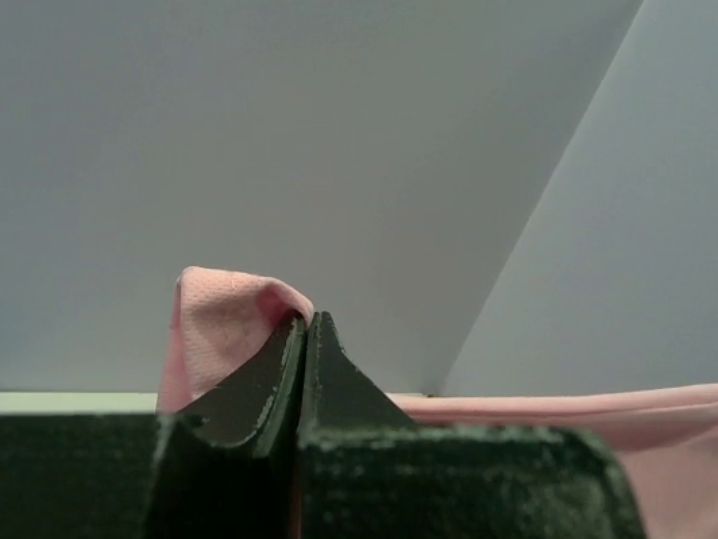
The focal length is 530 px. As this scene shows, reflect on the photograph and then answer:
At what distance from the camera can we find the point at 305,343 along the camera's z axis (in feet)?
0.380

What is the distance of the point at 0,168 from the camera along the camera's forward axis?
603mm

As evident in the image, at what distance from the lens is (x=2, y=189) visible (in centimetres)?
61.7

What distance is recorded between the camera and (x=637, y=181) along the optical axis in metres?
0.932

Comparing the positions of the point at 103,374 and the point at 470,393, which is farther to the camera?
the point at 470,393

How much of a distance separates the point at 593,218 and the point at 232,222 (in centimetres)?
65.4

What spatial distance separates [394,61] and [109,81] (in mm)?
386

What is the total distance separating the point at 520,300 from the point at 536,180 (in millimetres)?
249

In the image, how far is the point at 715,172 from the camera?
2.741 feet

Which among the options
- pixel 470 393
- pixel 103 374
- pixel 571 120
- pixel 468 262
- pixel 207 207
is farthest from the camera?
pixel 470 393

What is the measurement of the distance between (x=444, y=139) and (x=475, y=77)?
4.17 inches

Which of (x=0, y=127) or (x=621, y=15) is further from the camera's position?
(x=621, y=15)

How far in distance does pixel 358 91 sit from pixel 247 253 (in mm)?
298

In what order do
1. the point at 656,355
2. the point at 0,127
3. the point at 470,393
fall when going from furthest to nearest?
the point at 470,393 → the point at 656,355 → the point at 0,127

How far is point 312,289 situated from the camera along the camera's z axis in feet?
3.068

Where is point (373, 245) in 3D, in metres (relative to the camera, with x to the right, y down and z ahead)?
(0.024, -0.043, 0.940)

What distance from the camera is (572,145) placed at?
102.8cm

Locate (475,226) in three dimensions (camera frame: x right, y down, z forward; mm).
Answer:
(223, -83, 1029)

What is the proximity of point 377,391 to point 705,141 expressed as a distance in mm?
954

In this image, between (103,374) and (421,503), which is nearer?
(421,503)

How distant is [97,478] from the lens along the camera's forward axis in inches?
1.19

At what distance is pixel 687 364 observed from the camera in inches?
34.01

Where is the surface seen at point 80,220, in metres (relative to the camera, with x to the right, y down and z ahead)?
(-0.370, -0.064, 0.682)
